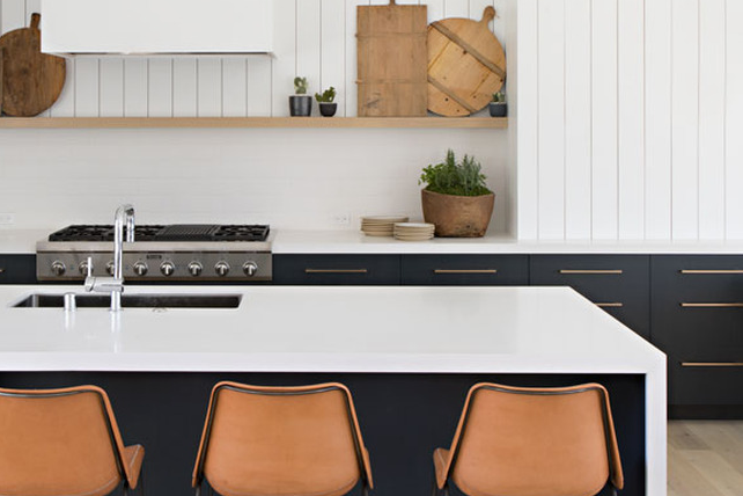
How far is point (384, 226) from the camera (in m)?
5.16
